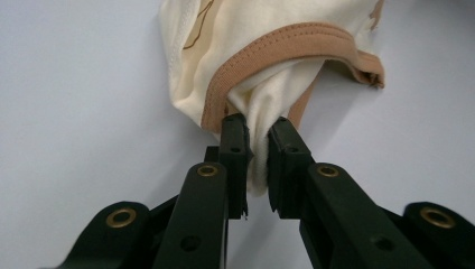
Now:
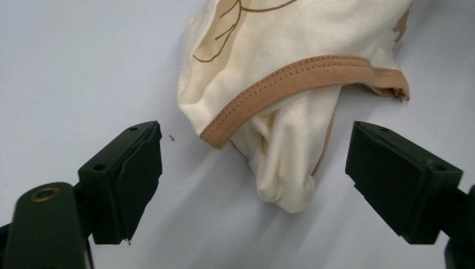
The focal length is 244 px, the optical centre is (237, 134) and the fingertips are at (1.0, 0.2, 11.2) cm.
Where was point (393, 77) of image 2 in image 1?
[372, 62]
